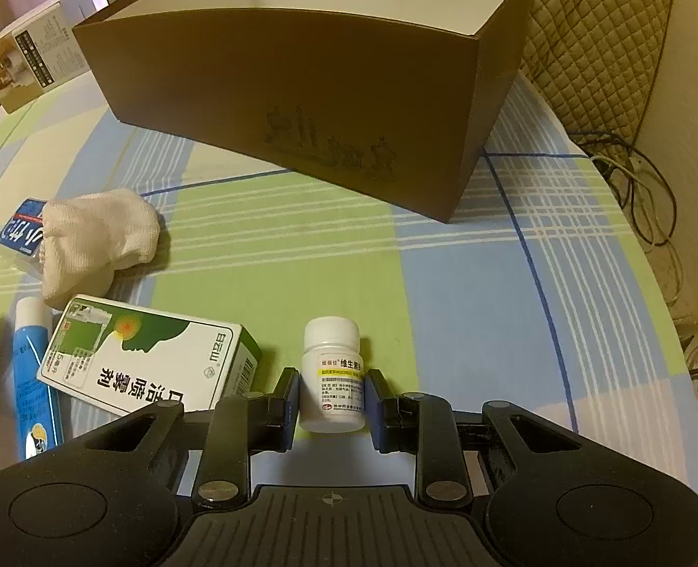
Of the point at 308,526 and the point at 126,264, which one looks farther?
the point at 126,264

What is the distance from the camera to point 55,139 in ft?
1.093

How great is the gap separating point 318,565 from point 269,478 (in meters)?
0.129

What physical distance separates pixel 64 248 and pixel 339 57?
0.178 meters

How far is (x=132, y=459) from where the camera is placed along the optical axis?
0.194 ft

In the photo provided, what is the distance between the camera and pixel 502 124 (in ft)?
0.894

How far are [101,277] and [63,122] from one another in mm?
321

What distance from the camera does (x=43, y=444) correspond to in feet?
0.510

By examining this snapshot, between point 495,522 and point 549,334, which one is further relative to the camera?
point 549,334

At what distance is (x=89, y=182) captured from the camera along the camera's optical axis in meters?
0.280

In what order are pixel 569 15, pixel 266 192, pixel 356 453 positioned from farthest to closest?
pixel 569 15 → pixel 266 192 → pixel 356 453

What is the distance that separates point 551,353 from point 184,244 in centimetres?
22.4

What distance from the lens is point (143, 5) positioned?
0.893ft

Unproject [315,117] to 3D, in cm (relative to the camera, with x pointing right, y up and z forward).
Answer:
(-1.8, 9.2, 20.3)

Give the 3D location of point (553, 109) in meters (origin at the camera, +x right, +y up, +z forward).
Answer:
(0.397, 0.334, 0.620)

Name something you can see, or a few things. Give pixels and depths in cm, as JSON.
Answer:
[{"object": "white cap", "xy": [332, 331], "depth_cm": 14.7}]

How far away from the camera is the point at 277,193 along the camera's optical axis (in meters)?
0.249

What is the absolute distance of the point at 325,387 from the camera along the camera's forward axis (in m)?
0.133
